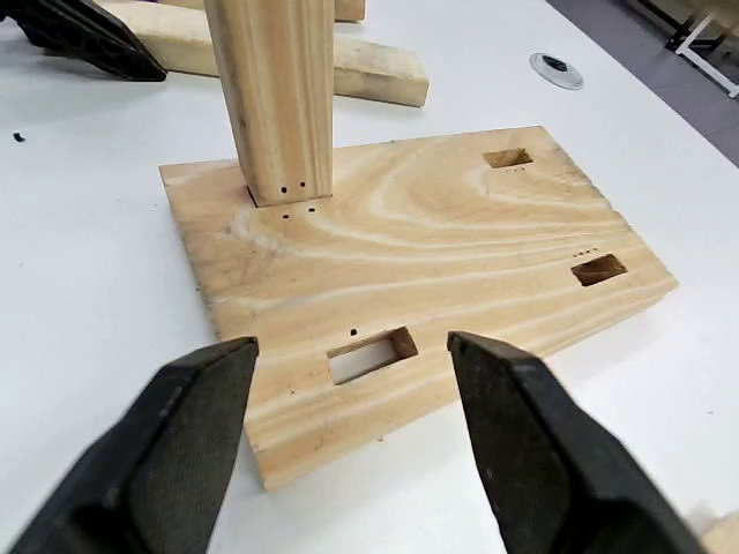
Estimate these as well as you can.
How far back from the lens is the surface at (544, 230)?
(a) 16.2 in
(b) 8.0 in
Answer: b
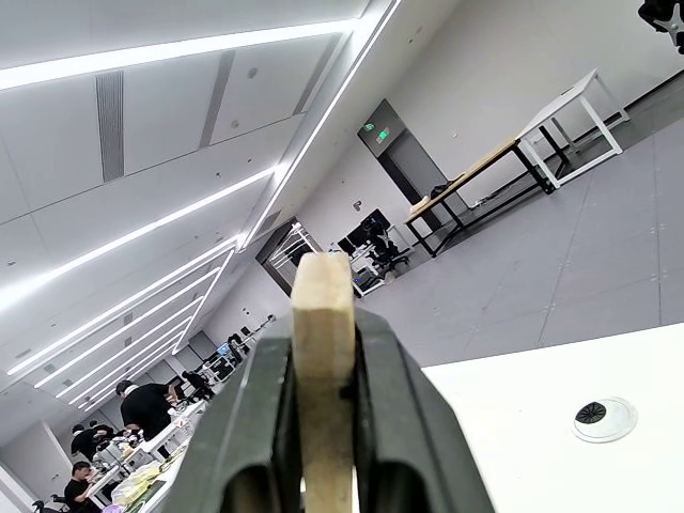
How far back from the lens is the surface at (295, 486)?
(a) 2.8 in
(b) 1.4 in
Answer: a
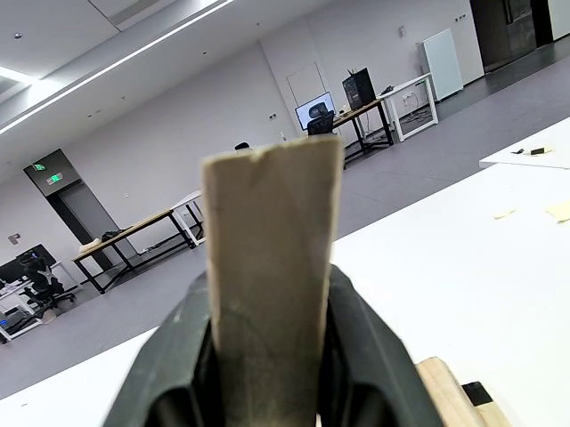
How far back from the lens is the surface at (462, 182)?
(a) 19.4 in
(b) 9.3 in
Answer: a
